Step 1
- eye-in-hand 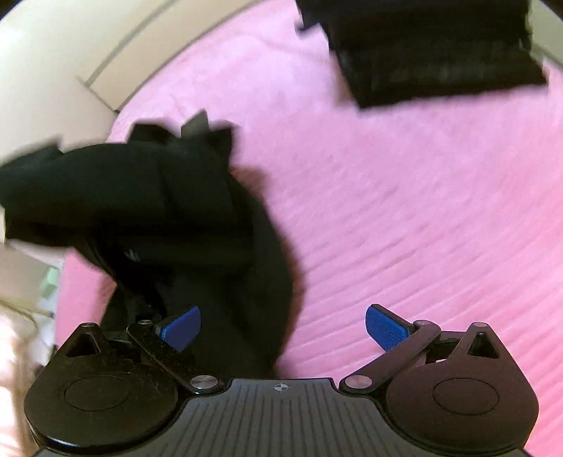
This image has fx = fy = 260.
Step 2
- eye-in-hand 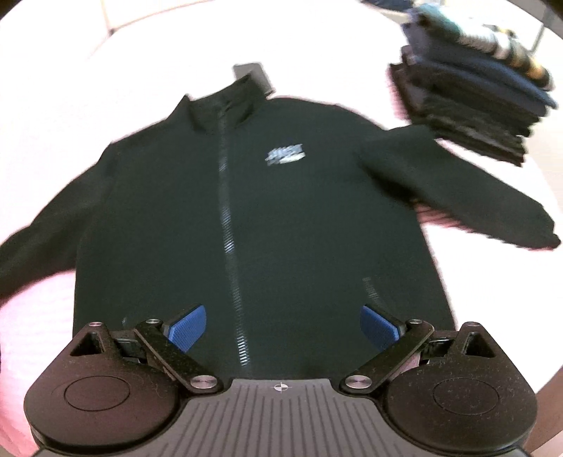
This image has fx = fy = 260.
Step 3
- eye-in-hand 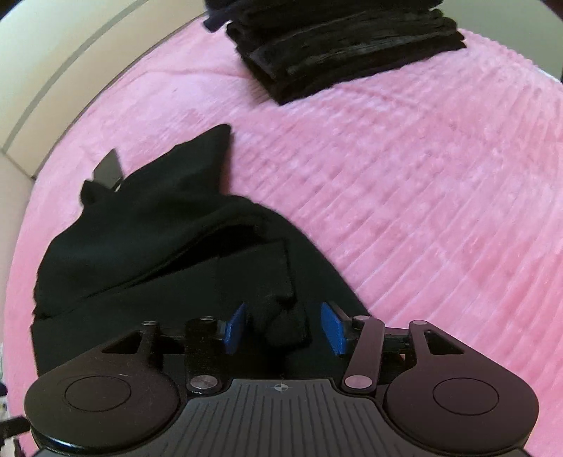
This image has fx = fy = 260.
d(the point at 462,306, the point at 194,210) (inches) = 9.9
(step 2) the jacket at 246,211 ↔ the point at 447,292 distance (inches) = 11.4
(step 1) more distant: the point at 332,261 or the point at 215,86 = point at 215,86
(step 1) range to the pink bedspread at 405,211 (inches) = 10.8
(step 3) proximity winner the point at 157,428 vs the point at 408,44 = point at 157,428
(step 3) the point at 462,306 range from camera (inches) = 5.6
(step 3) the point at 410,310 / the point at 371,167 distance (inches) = 5.2
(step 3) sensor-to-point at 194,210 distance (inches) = 10.2
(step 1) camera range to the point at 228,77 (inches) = 26.1
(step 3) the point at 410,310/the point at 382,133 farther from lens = point at 382,133
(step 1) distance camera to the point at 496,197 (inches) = 8.7
